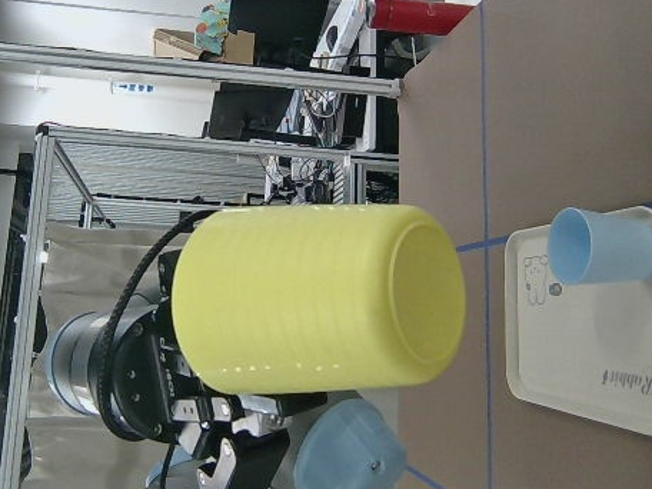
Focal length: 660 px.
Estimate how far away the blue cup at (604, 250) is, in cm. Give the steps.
Physical size ≈ 6.6 cm
Edge pixels: (604, 215), (604, 282)
Size in pixels = 282 − 215 = 67 px
Distance from the camera = focal length × physical size ÷ size in pixels = 660 × 6.6 ÷ 67 = 65.0 cm
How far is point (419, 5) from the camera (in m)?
1.292
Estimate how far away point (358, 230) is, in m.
0.264
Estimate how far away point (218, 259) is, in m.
0.289
